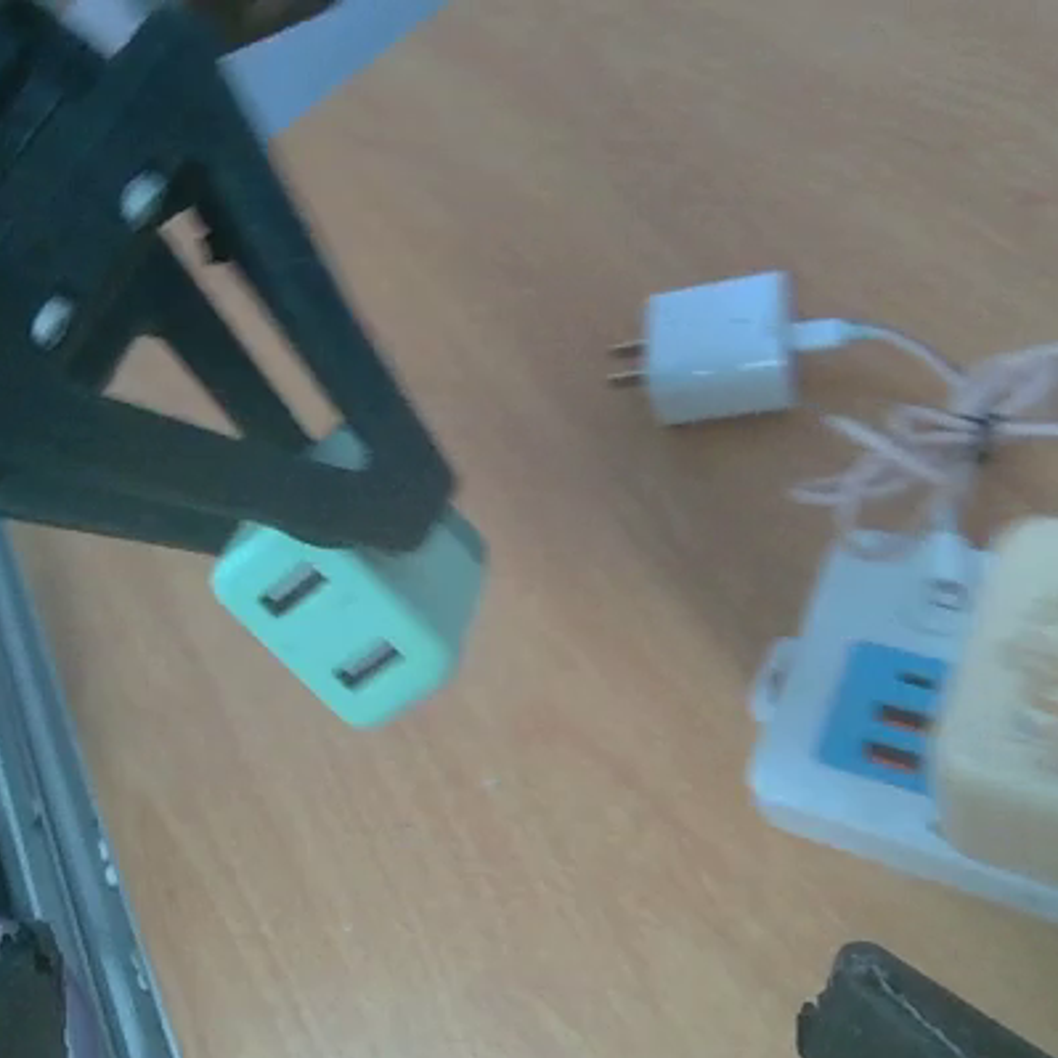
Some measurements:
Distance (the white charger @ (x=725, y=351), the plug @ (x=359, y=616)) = 199 mm
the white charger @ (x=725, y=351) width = 49 mm
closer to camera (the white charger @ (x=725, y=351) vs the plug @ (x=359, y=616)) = The plug
